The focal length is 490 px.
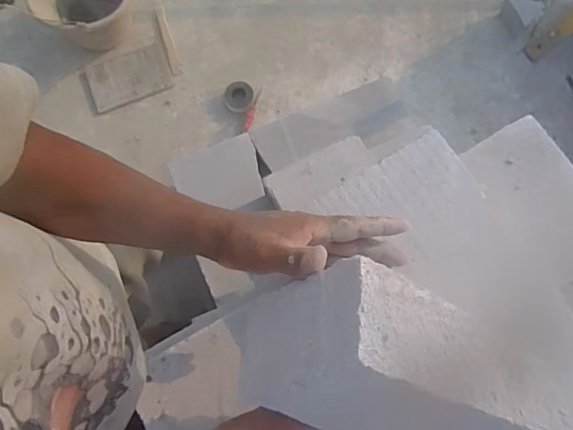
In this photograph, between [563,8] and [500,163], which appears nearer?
[500,163]

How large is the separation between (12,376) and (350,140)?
837mm

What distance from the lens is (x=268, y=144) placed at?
50.21 inches

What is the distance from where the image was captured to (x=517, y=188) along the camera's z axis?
0.62m

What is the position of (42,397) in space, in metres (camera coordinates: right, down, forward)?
(-0.162, 0.121, 0.321)

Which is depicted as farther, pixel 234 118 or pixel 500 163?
pixel 234 118

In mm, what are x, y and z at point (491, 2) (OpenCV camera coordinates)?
(619, -645, 1476)

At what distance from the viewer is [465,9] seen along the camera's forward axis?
4.826ft

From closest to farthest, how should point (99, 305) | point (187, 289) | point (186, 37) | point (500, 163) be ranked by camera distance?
1. point (99, 305)
2. point (500, 163)
3. point (187, 289)
4. point (186, 37)

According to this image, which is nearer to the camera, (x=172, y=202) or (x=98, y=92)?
(x=172, y=202)

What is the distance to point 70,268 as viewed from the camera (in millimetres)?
378

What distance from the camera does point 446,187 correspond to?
21.18 inches

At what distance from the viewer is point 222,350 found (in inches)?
22.36

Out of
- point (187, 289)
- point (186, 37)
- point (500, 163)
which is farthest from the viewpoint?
point (186, 37)

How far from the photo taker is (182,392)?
22.11 inches

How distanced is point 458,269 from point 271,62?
1.08 metres

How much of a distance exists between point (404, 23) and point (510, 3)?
320 millimetres

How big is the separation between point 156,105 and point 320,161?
67.8 centimetres

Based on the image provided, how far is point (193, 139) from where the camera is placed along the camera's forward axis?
142.0 centimetres

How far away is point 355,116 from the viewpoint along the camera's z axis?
1.27 m

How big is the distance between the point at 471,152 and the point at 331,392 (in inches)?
17.34

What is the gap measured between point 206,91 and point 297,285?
1195mm

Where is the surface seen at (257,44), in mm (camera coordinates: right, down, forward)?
(-89, -521, 1469)
